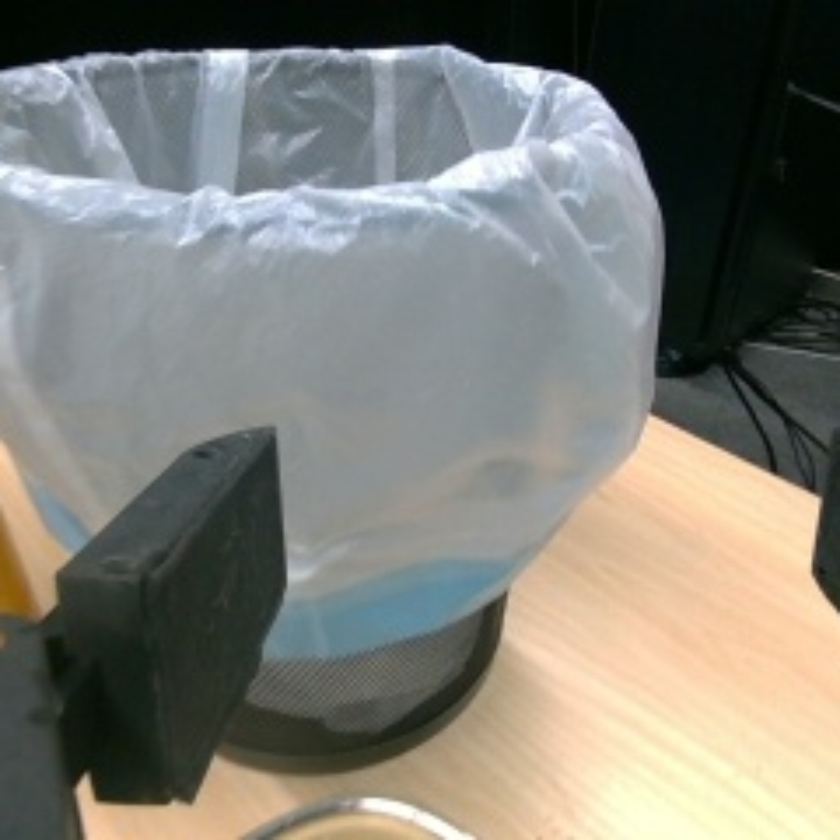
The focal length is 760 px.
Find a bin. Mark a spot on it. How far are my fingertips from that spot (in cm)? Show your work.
Where the fingertips would meet: at (542, 463), depth ~ 11.2 cm
Bin: at (320, 316), depth ~ 18.3 cm
Ahead = object depth - fingertip depth = 18.3 - 11.2 = 7.1 cm
Right of the fingertips ~ -4.8 cm
Down from the fingertips ~ -3.1 cm
Distance = sqrt(ahead**2 + right**2 + down**2) = sqrt(7.1**2 + (-4.8)**2 + (-3.1)**2) = 9.1 cm
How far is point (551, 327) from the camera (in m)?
0.208
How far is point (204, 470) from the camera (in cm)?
8.5
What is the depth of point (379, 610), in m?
0.241
